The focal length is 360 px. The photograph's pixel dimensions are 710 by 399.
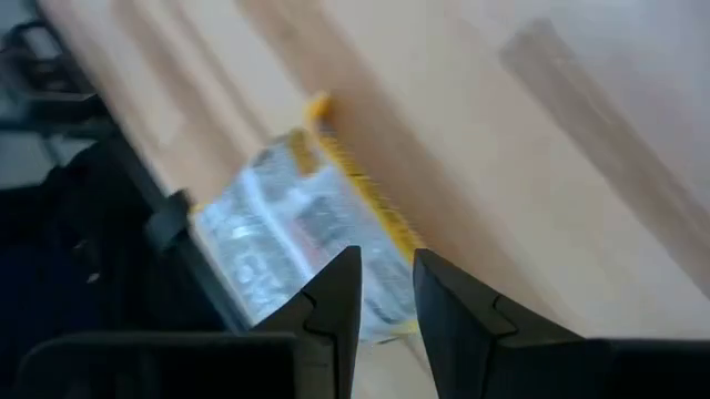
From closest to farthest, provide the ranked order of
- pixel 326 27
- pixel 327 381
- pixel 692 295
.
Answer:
1. pixel 327 381
2. pixel 692 295
3. pixel 326 27

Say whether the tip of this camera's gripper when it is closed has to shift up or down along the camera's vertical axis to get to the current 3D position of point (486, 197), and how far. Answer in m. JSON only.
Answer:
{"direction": "up", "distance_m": 0.020}

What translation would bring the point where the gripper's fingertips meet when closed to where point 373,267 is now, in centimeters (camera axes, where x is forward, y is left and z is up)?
(6.8, 0.1, -1.4)

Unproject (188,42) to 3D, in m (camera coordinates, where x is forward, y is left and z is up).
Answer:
(0.247, 0.114, 0.109)

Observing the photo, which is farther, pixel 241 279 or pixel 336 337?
pixel 241 279

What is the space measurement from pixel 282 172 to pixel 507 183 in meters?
0.113

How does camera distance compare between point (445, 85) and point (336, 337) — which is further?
point (445, 85)

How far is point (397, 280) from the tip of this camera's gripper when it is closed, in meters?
0.070

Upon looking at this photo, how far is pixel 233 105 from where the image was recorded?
0.239 metres

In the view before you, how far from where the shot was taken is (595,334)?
6.69 inches

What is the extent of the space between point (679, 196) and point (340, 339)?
0.163 m

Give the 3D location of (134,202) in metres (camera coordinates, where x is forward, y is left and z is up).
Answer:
(0.303, 0.185, -0.001)

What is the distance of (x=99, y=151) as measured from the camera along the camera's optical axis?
12.24 inches

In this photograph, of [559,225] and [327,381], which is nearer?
[327,381]

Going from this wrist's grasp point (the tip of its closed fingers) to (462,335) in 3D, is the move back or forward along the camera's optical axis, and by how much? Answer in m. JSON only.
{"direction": "back", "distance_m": 0.039}

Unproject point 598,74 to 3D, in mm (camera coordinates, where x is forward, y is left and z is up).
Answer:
(153, -104, 54)

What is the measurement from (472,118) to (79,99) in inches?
11.34

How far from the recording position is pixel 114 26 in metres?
0.276

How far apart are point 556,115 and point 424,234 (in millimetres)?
85

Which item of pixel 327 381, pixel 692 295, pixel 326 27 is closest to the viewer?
pixel 327 381

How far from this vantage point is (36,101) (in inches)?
9.98

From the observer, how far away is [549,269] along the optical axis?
0.174 meters

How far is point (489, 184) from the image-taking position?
179 millimetres

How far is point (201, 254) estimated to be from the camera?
275 mm

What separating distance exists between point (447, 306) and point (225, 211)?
16.4cm

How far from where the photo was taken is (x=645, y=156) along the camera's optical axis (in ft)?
0.495

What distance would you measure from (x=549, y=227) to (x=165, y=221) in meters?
0.258
